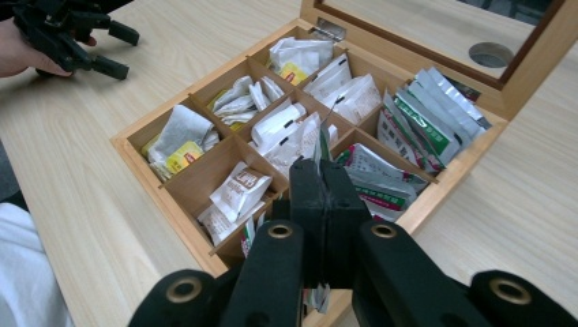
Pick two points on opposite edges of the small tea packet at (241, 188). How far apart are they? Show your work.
Actual size ≈ 4.4 cm
Endpoints: (222, 211), (257, 171)
Apparent size = √((257 − 222)² + (211 − 171)²) = 53 px
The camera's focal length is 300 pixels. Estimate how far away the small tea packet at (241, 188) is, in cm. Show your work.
Depth = focal length × actual size ÷ apparent size = 300 × 4.4 ÷ 53 = 24.9 cm
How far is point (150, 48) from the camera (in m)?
0.459
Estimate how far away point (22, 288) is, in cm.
27.2
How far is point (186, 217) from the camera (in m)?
0.206
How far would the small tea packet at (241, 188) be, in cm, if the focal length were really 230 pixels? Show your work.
Depth = focal length × actual size ÷ apparent size = 230 × 4.4 ÷ 53 = 19.1 cm
